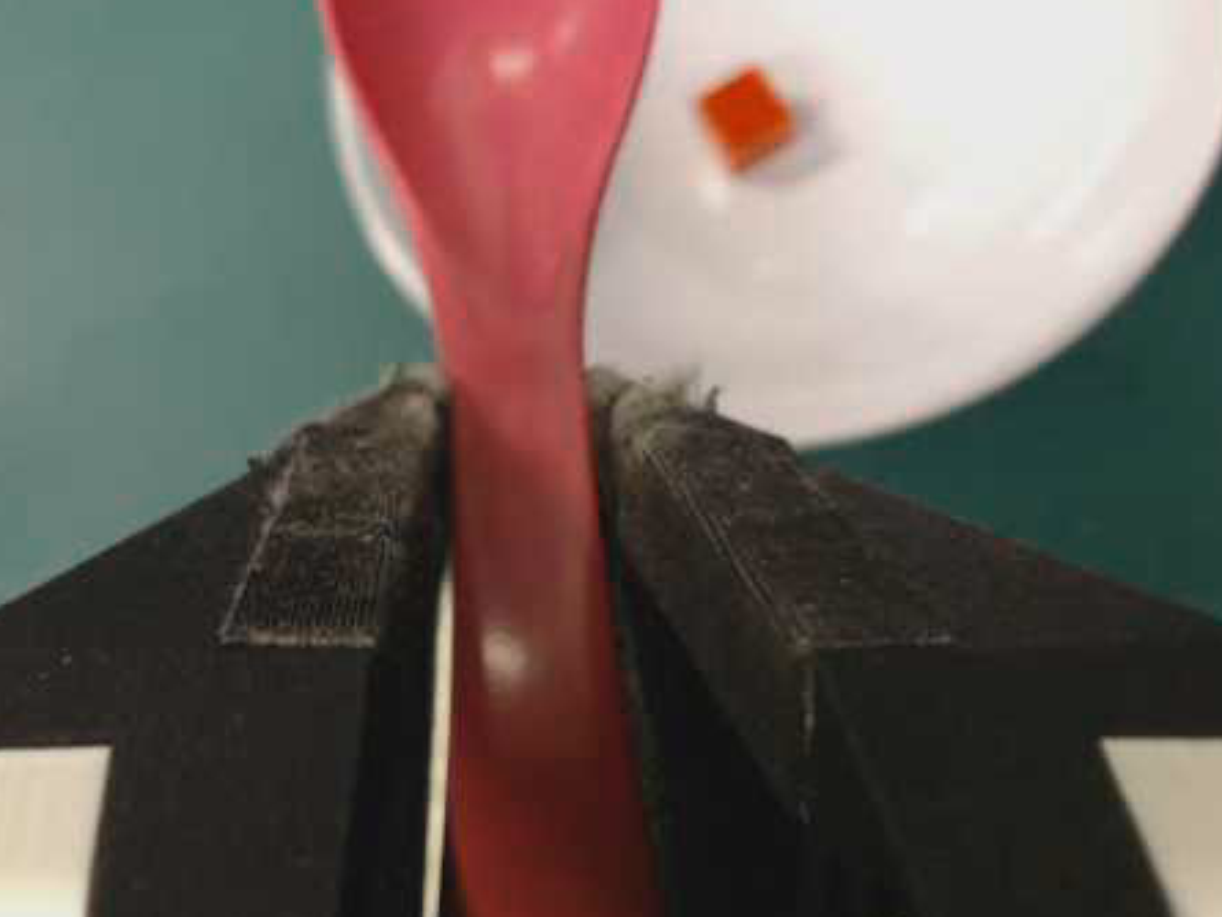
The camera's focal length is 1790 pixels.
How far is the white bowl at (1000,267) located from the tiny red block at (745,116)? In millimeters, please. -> They're about 58 millimeters apart.
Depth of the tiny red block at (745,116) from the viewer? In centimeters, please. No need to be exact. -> 35 centimeters, roughly.
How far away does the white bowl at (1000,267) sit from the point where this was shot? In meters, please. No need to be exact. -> Close to 0.32 meters.
